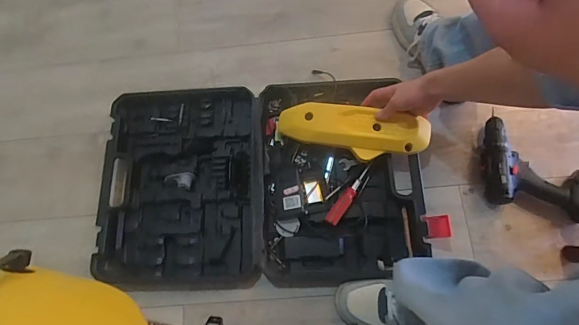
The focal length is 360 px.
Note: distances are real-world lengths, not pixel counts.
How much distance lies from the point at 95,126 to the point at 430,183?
76.1 centimetres

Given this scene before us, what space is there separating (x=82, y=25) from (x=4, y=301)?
72.7 centimetres

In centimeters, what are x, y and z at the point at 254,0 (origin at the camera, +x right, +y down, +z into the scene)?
(-8.8, -40.9, 89.6)

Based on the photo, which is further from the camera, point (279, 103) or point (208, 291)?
point (279, 103)

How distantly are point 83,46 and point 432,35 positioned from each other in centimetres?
80.8

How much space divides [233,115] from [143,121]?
202 mm

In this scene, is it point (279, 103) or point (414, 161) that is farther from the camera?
point (279, 103)

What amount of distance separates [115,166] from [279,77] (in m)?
0.413

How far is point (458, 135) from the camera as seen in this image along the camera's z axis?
30.49 inches

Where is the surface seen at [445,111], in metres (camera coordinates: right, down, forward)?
(0.340, -0.111, 0.775)

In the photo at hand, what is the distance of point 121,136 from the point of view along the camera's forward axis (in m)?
0.790

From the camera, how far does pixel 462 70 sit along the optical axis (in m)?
0.535

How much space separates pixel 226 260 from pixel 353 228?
0.262m

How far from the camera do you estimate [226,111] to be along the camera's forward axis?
2.657 ft

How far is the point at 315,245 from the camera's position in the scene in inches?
27.56

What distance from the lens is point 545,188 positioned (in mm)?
691

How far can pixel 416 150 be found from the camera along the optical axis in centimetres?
69.5

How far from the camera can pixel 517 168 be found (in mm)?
702

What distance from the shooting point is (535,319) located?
20.8cm

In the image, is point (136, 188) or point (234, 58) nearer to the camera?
point (136, 188)

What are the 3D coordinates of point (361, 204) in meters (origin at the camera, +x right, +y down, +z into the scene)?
(0.143, 0.083, 0.707)
